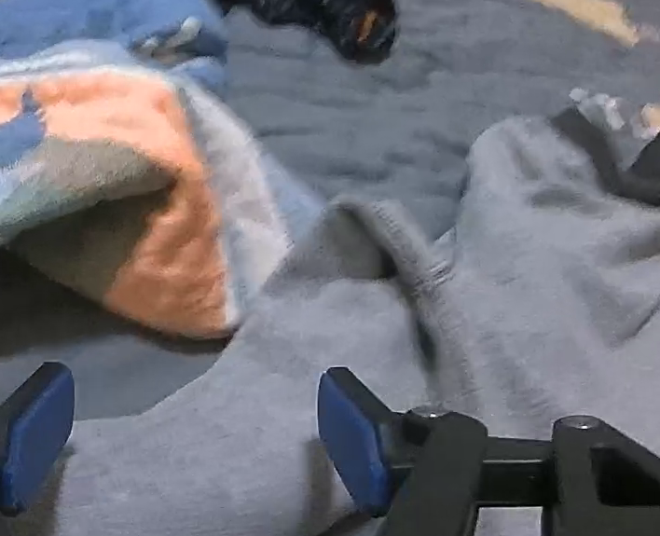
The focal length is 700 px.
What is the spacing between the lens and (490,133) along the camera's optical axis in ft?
1.185

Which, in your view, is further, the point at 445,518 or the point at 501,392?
the point at 501,392

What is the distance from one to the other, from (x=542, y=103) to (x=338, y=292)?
0.335 metres

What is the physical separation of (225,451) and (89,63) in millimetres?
149

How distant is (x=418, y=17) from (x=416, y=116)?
0.715 feet

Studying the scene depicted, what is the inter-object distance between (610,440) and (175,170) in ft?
0.480

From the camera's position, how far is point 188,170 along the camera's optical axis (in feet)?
0.665

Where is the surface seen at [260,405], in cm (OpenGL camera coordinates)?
(-1.8, -3.8, -18.9)

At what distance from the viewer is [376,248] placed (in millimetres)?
227

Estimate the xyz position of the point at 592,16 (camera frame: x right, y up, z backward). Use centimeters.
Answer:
(35.2, 31.2, -82.2)

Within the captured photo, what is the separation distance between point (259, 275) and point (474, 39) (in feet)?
1.359

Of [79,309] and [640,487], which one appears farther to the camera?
[79,309]

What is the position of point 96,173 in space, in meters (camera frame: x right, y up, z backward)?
(-0.065, 0.026, -0.187)

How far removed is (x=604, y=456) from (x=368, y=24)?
41.3 centimetres

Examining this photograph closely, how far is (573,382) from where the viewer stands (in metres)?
0.256

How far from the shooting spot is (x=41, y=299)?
0.221 metres

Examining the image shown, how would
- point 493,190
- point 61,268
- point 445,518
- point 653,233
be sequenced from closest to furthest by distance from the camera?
point 445,518
point 61,268
point 493,190
point 653,233

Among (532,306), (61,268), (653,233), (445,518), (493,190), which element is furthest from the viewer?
(653,233)

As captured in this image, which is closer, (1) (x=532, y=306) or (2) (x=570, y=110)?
(1) (x=532, y=306)

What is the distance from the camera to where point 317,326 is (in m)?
0.214

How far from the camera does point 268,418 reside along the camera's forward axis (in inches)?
7.31

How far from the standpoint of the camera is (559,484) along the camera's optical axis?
8.5cm

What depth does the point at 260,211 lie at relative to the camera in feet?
0.737
